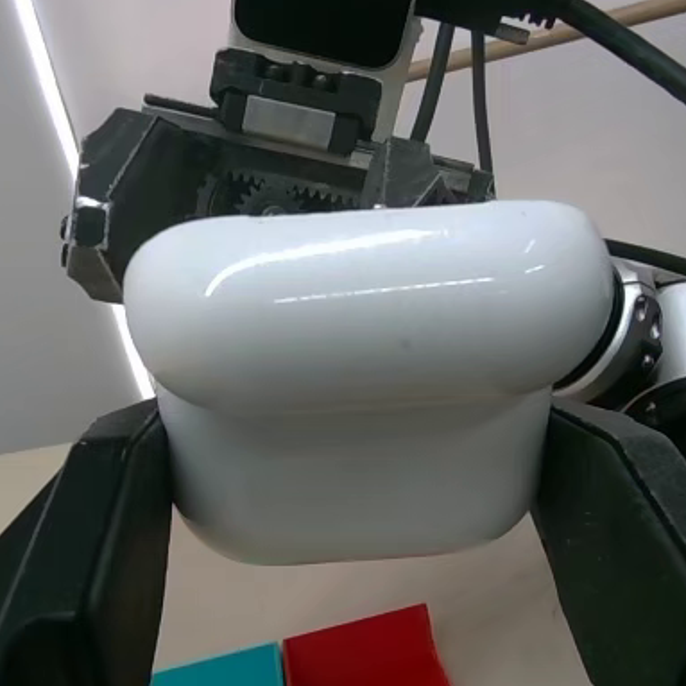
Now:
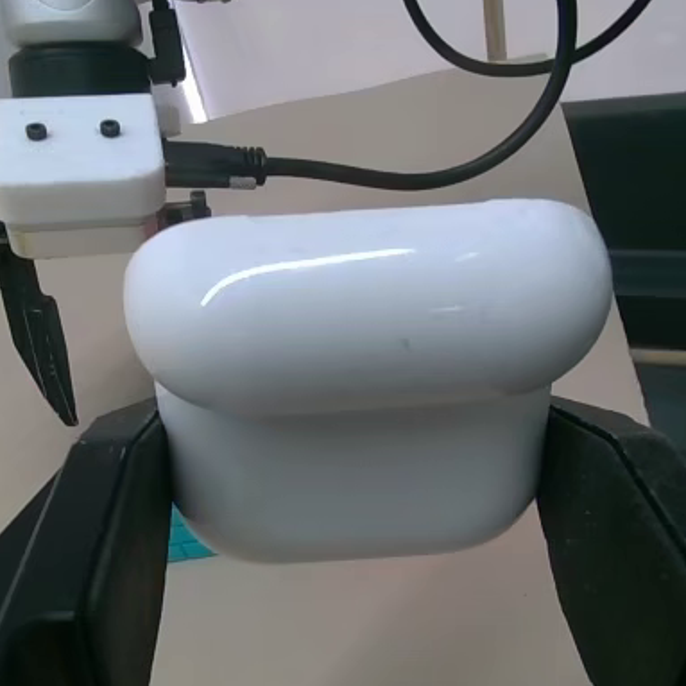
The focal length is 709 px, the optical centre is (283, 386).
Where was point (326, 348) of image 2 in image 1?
moved
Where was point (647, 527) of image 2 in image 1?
on the gripper
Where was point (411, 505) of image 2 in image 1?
moved
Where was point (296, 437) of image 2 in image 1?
moved
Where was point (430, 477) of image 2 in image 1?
moved
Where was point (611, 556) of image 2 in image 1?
on the gripper
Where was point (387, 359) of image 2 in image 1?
moved
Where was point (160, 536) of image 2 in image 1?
on the gripper
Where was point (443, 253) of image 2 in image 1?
moved
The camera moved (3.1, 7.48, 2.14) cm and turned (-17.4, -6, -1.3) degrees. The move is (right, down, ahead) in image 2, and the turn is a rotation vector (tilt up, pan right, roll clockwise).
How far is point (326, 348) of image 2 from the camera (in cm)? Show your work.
Match in image 1: it moved, so can't triangulate
Depth by eye ≈ 7.1 cm
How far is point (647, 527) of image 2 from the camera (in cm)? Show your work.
Match in image 1: it moves with the camera, so can't triangulate
Depth by eye ≈ 6.7 cm
